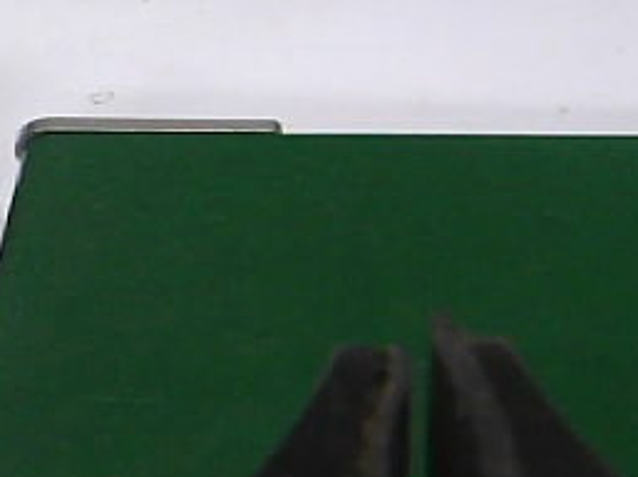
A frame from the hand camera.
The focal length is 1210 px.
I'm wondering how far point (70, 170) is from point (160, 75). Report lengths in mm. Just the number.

122

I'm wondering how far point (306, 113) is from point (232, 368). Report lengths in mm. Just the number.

163

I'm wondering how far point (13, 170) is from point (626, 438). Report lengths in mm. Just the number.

247

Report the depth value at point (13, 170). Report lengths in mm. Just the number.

454

